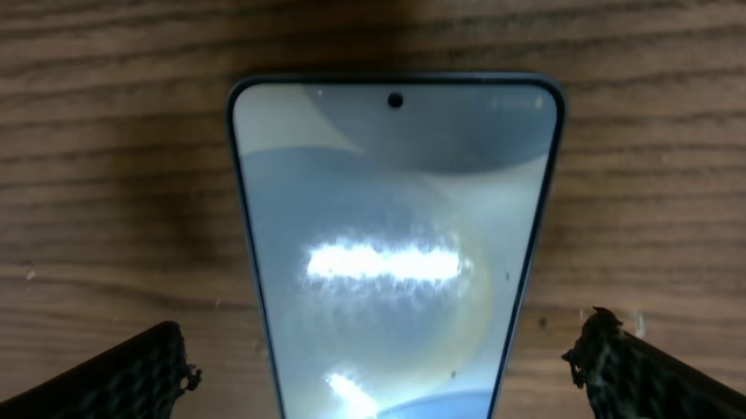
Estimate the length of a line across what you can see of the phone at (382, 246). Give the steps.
True size ≈ 7.7 cm
Edges: (248, 246), (534, 246)
Size in the image = 534 − 248 = 286 px
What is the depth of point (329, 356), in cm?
12.0
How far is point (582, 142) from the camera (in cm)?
9.5
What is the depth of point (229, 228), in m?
0.106
